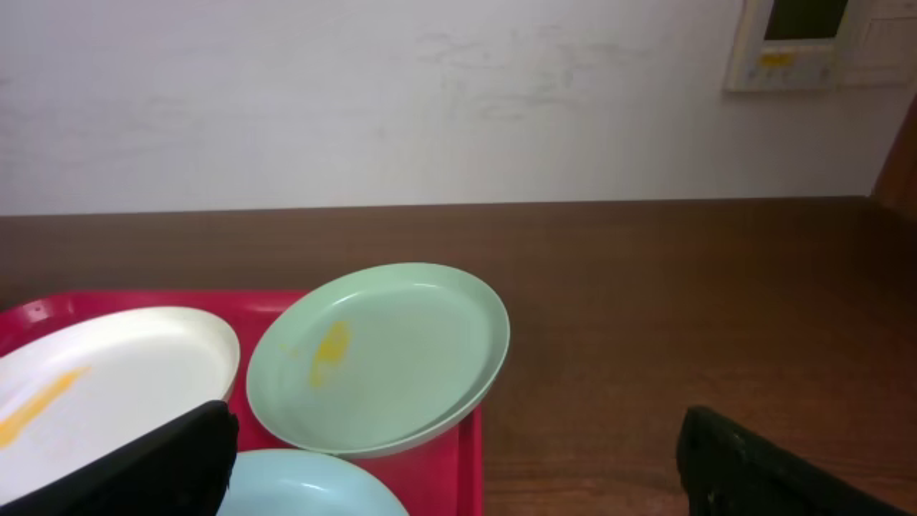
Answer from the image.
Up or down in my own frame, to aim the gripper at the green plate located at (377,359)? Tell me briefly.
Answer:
Go down.
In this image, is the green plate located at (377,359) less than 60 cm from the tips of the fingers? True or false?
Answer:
true
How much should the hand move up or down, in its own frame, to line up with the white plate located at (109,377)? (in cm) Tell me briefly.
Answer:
Move the gripper 15.5 cm down.
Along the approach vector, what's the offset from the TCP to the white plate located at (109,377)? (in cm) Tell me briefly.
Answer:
Looks like 20.3 cm.
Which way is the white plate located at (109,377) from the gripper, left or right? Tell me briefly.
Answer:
It's left for the white plate located at (109,377).
